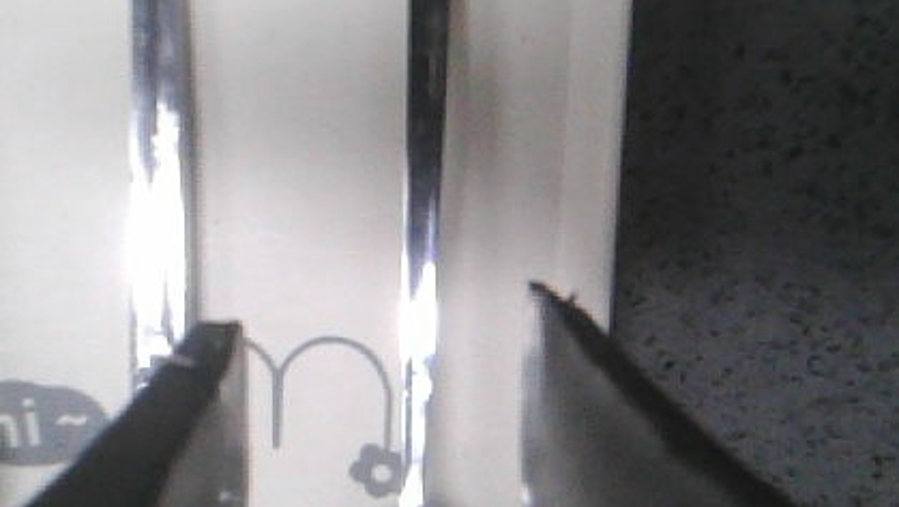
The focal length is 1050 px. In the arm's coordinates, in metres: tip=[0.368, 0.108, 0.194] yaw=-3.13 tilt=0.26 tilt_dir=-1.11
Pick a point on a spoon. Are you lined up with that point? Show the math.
Spoon: at (425, 155)
Where the gripper would land: (445, 215)
Offset right in the image ≈ -0.004 m
Offset up in the image ≈ 0.012 m
Image right, in the arm's axes = (cos(yaw), sin(yaw)) = (cos(-3.13), sin(-3.13)) = (-1.000, -0.012)
Image up, in the arm's axes = (-sin(yaw), cos(yaw)) = (0.012, -1.000)
Move = offset right × image right + offset up × image up = -0.004 × (-1.000, -0.012) + 0.012 × (0.012, -1.000) = (0.004, -0.012) m
New position = tip + move = (0.368, 0.108) + (0.004, -0.012) = (0.372, 0.096) m
Distance to move = √(0.004² + (-0.012)²) = 0.013 m
Lined up (within 0.02 m)? 0.013 < 0.02, so yes
